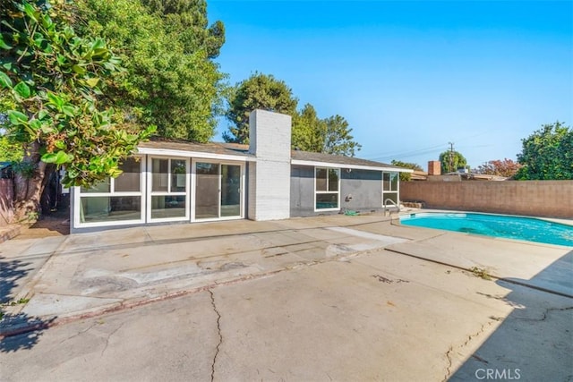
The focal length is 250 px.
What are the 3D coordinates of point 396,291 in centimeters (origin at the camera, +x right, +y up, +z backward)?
(159, -146, -362)

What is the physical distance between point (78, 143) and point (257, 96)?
2344cm

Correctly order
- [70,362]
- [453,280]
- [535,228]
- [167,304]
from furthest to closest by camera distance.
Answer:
1. [535,228]
2. [453,280]
3. [167,304]
4. [70,362]

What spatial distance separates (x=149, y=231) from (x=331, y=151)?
85.8 feet

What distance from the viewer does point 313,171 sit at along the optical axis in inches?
456

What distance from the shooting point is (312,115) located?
27.9m

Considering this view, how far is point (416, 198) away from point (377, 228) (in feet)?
39.1

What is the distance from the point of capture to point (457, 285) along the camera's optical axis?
386cm

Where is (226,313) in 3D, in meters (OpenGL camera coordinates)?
(-0.71, -1.44, -2.93)

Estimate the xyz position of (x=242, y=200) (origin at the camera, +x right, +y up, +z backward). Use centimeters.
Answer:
(-182, -40, -1022)

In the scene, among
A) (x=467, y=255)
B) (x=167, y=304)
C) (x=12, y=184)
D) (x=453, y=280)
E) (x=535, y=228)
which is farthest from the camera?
(x=535, y=228)

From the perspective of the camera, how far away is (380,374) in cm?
203

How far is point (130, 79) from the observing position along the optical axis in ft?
28.2

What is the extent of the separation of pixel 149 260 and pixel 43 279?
143 cm

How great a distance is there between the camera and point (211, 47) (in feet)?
61.0

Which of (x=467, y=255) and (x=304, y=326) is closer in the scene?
(x=304, y=326)

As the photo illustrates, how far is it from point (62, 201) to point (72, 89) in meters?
18.7

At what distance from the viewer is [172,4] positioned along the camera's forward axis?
1565cm

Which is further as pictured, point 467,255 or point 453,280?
point 467,255

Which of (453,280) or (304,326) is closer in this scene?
(304,326)

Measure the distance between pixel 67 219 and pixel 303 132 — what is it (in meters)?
19.5

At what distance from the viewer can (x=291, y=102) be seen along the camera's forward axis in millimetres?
24891

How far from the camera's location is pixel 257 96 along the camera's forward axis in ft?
76.1
